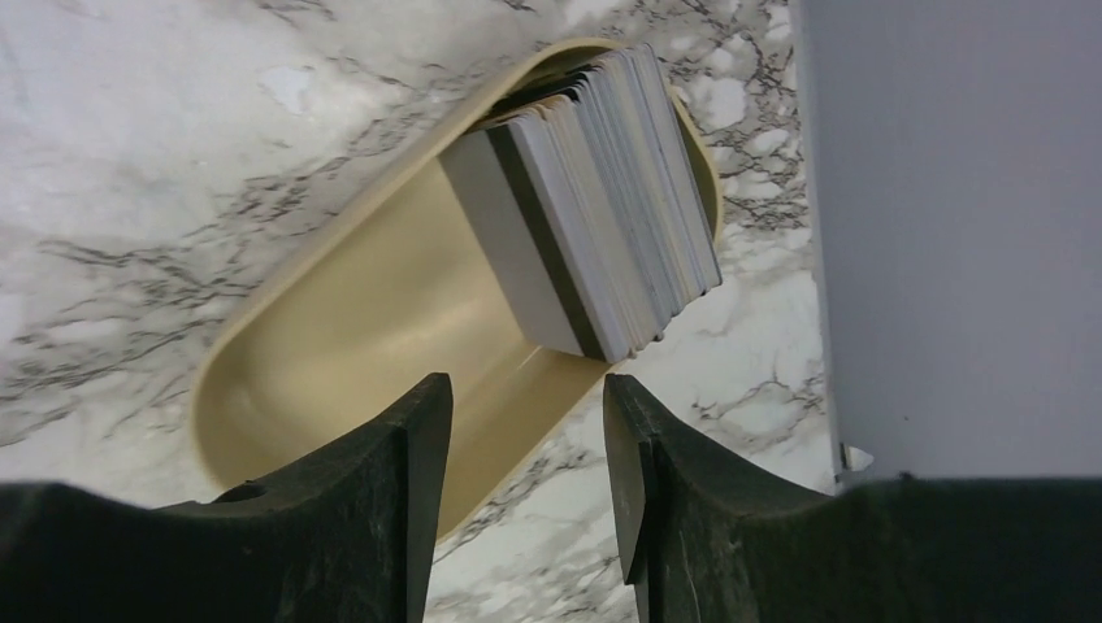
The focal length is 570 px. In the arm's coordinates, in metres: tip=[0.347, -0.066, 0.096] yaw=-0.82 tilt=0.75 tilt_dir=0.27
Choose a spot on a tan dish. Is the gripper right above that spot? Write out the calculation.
Tan dish: pixel (380, 310)
Spot straight below the gripper: (455, 320)
Offset right in the image ≈ -0.028 m
Offset up in the image ≈ 0.007 m
Image right, in the arm's axes = (cos(yaw), sin(yaw)) = (cos(-0.82), sin(-0.82)) = (0.682, -0.731)
Image up, in the arm's axes = (-sin(yaw), cos(yaw)) = (0.731, 0.682)
Move = offset right × image right + offset up × image up = -0.028 × (0.682, -0.731) + 0.007 × (0.731, 0.682) = (-0.014, 0.025) m
Target = tip + move = (0.347, -0.066) + (-0.014, 0.025) = (0.333, -0.041) m
Length of the move = √((-0.014)² + 0.025²) = 0.029 m
Lined up (within 0.02 m)? 0.029 ≥ 0.02, so no
